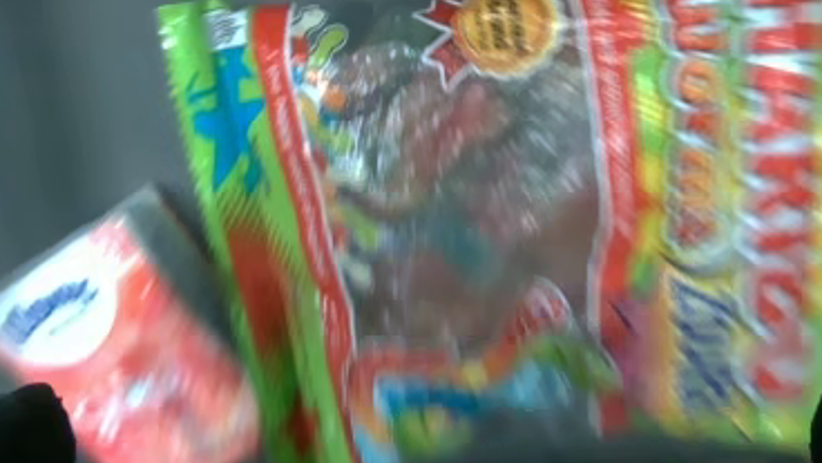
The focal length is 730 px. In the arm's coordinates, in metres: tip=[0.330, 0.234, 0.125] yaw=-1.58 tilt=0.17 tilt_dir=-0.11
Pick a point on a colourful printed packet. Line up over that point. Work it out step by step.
Colourful printed packet: pixel (557, 186)
Spot straight below the gripper: (438, 210)
Offset right in the image ~ 0.028 m
Offset up in the image ~ 0.006 m
Image right, in the arm's axes = (cos(yaw), sin(yaw)) = (cos(-1.58), sin(-1.58)) = (-0.009, -1.000)
Image up, in the arm's axes = (-sin(yaw), cos(yaw)) = (1.000, -0.009)
Move = offset right * image right + offset up * image up = 0.028 * (-0.009, -1.000) + 0.006 * (1.000, -0.009) = (0.006, -0.028) m
Goal = tip + move = (0.330, 0.234) + (0.006, -0.028) = (0.336, 0.206) m
Distance to move = sqrt(0.006**2 + (-0.028)**2) = 0.029 m
Lined up before moving (within 0.02 m)? 0.029 >= 0.02, so no
